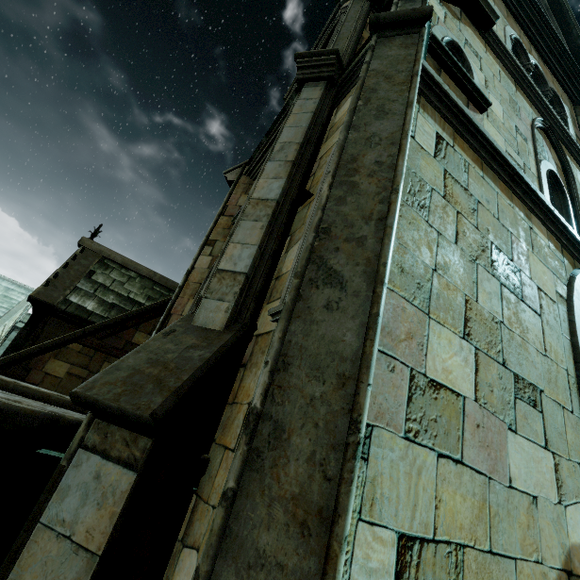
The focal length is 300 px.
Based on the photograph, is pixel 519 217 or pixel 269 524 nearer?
pixel 269 524

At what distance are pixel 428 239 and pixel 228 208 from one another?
282 inches

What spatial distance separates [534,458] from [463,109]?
3658 millimetres

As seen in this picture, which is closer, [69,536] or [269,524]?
[269,524]

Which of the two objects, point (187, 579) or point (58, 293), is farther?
point (58, 293)

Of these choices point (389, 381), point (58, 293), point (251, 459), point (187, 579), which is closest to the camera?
point (251, 459)

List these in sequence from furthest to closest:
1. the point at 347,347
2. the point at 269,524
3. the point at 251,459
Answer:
the point at 347,347
the point at 251,459
the point at 269,524

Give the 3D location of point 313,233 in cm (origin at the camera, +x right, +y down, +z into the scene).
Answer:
(17, -40, 212)

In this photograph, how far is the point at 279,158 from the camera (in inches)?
205

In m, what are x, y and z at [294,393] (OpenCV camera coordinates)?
(0.03, 0.55, 1.61)

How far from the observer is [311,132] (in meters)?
5.62

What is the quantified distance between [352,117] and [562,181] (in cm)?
695

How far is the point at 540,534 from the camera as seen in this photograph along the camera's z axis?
234 centimetres

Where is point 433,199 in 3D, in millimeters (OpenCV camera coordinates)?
(1366, -863, 2873)

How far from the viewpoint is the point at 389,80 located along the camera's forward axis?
2.99m

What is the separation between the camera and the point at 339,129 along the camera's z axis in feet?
17.9

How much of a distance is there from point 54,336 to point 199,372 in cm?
982

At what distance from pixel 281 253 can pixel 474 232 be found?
2.65 metres

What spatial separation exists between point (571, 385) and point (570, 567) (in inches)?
68.5

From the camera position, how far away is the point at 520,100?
6.45 meters

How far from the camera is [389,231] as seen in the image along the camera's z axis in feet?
6.52

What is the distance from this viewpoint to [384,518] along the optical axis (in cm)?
164

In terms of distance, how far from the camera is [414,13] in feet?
10.9
